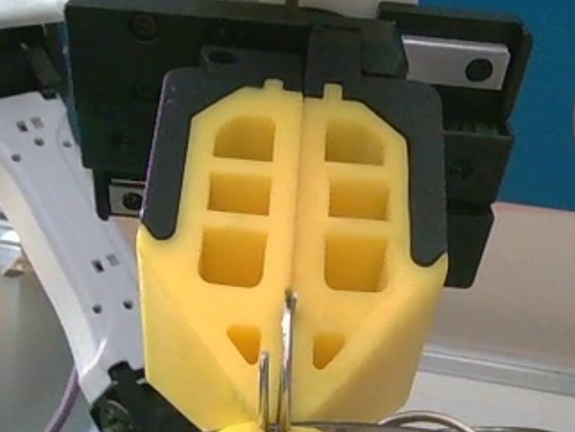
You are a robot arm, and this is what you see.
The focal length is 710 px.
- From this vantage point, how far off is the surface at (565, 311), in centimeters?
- Approximately 70.7 centimeters
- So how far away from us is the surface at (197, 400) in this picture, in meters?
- Approximately 0.110 meters
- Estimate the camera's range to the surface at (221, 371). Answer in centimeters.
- Approximately 10.1 centimeters
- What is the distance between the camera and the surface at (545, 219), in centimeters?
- Approximately 66.2 centimeters
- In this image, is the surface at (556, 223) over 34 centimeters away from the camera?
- Yes
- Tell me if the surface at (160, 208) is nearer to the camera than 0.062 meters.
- No
